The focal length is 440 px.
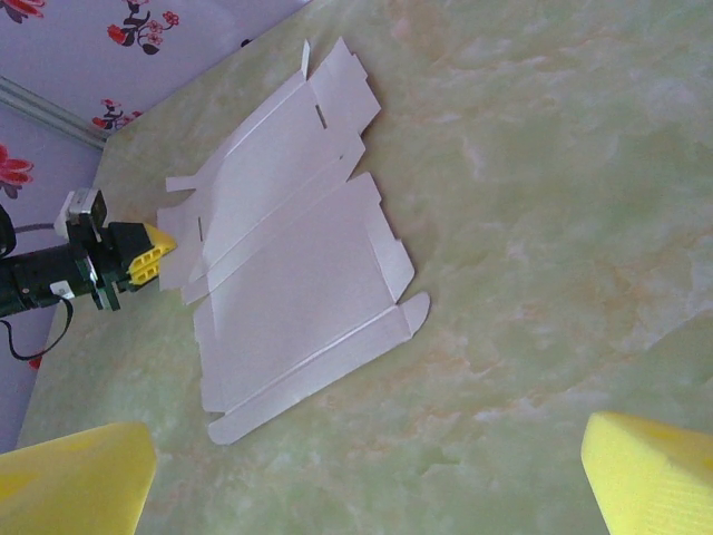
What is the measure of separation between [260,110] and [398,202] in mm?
251

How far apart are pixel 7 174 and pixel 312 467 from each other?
28.48 inches

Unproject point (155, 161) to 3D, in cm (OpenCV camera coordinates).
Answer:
(-30.3, -15.9, 64.0)

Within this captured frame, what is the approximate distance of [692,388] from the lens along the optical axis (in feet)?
0.659

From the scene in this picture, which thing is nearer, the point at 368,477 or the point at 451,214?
the point at 368,477

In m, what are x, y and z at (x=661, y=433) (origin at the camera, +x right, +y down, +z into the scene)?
(0.056, 0.030, 0.079)

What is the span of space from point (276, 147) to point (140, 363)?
289 mm

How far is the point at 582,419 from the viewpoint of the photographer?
223 millimetres

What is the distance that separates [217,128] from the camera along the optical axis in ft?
1.813

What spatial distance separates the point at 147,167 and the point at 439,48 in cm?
48.0

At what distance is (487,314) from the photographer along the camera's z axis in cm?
27.0

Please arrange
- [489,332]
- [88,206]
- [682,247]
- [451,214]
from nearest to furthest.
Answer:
1. [682,247]
2. [489,332]
3. [451,214]
4. [88,206]

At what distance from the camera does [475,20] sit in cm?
35.0

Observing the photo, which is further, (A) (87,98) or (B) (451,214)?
(A) (87,98)

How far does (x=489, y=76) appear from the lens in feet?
1.064

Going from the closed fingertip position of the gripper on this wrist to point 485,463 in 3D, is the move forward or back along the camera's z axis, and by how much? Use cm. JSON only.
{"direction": "forward", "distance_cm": 15.2}

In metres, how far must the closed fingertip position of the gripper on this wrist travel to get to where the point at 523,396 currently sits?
0.179

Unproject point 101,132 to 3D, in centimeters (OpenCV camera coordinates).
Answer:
(-47.8, -25.3, 79.7)

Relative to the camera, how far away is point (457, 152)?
12.64 inches

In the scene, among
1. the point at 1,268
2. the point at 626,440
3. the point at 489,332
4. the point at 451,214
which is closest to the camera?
the point at 626,440

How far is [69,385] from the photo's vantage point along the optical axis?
585 millimetres

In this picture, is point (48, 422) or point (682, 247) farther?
point (48, 422)

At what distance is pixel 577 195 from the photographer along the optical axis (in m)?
0.259

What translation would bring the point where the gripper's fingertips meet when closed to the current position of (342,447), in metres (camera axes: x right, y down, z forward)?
(-0.014, 0.089, 0.210)

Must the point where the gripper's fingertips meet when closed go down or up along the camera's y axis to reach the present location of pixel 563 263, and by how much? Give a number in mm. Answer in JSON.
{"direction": "up", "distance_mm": 39}

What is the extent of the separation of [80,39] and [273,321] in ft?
1.728

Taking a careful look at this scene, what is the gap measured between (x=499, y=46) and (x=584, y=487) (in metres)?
0.300
